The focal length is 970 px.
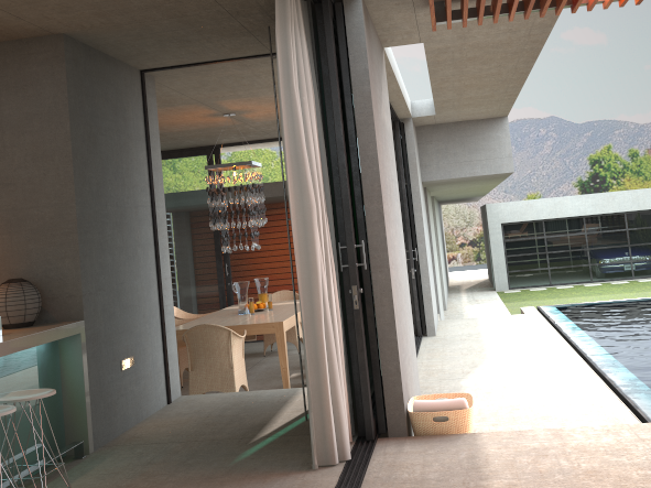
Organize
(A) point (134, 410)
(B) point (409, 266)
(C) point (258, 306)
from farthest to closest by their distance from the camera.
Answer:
(B) point (409, 266) > (C) point (258, 306) > (A) point (134, 410)

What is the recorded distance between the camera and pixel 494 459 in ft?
18.9

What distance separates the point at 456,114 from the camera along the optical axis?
14830 mm

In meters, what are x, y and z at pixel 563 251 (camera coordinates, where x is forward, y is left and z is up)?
(31.40, -7.49, -0.20)

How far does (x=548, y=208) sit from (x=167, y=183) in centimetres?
1806

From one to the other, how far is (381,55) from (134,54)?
2.10m

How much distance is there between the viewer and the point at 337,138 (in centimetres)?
639

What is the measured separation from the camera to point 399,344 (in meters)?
6.68

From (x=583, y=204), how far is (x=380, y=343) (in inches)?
1018

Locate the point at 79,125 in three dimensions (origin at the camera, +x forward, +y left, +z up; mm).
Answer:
(7002, 1799, 867)

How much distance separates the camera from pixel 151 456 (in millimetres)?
6522

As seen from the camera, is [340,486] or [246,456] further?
[246,456]

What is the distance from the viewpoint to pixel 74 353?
6.76 metres

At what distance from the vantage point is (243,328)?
34.2 ft

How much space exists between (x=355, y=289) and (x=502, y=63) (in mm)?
4794

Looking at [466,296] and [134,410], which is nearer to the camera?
[134,410]

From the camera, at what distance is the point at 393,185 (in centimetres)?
802

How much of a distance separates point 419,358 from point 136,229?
5385mm

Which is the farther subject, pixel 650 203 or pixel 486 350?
pixel 650 203

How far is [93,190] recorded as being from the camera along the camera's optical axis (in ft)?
23.5

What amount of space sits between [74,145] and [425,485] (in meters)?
3.40

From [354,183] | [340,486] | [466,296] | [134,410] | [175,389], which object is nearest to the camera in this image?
[340,486]

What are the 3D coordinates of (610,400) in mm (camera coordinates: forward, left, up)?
(8753, -2455, -1331)
